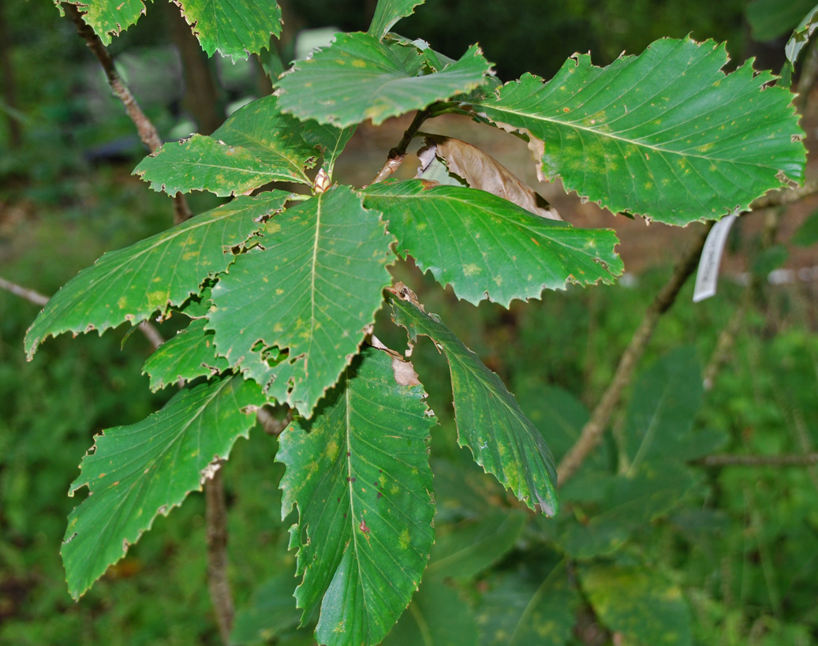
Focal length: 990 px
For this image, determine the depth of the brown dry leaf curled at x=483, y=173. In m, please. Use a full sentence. Looking through the camera, the brown dry leaf curled at x=483, y=173 is about 0.414 m away.
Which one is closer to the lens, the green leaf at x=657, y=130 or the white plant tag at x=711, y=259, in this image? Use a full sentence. Of the green leaf at x=657, y=130 and the white plant tag at x=711, y=259, the camera is closer to the green leaf.
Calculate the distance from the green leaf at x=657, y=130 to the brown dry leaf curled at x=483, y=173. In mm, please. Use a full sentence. The straight-line distance between the green leaf at x=657, y=130 and the brown dry leaf curled at x=483, y=173 is 73 mm.
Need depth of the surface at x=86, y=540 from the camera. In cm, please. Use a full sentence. The camera is separated from the surface at x=86, y=540 by 36.9 cm.
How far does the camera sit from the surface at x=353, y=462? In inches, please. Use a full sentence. In camera coordinates, the surface at x=353, y=462 has a depth of 14.9 in.
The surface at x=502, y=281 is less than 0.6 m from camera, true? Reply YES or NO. YES.
